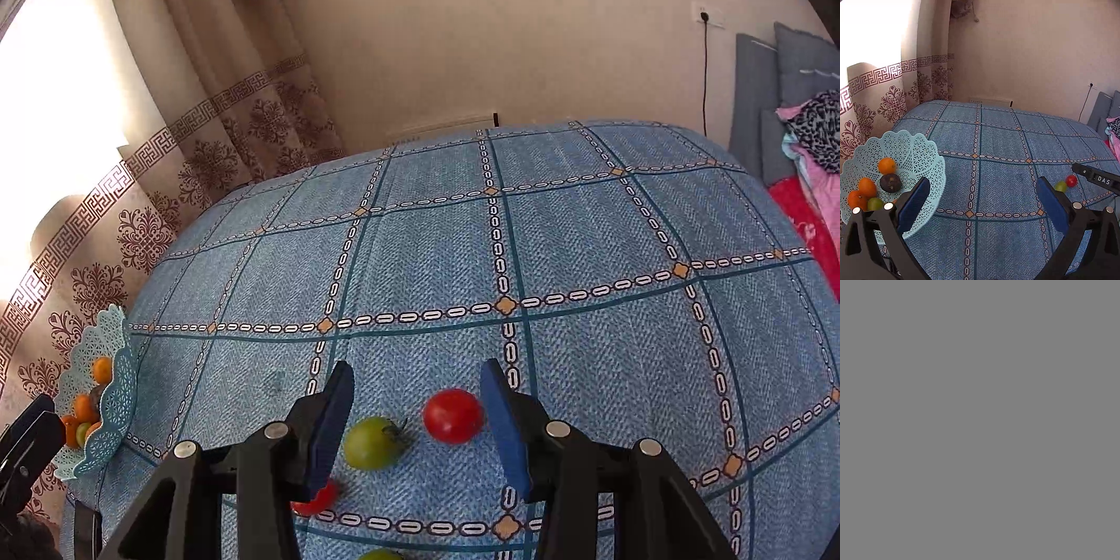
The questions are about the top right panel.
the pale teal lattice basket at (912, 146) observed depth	9.6 inches
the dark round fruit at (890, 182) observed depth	7.0 inches
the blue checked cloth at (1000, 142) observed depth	13.2 inches
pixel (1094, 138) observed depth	15.8 inches
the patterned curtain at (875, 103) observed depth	12.8 inches
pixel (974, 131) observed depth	13.9 inches
